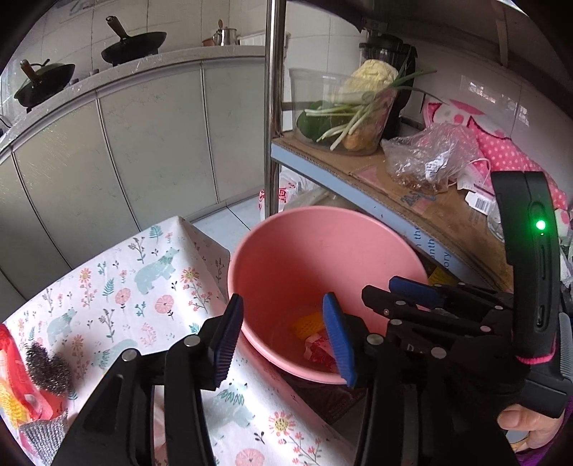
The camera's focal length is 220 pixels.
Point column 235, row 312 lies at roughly 100 millimeters from the camera.
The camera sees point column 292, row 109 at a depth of 385 millimeters.
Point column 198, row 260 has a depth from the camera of 243 millimeters.
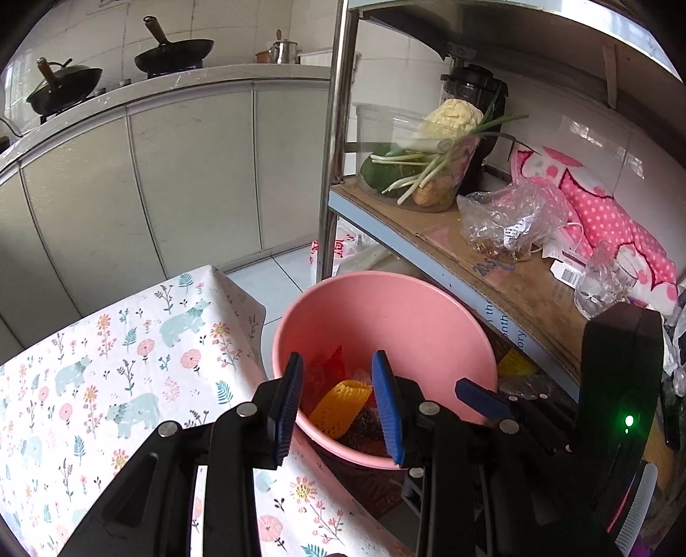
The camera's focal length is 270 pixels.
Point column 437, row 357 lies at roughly 333 millimeters from the camera.
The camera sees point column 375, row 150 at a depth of 394 millimeters.
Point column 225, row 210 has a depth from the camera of 850 millimeters.
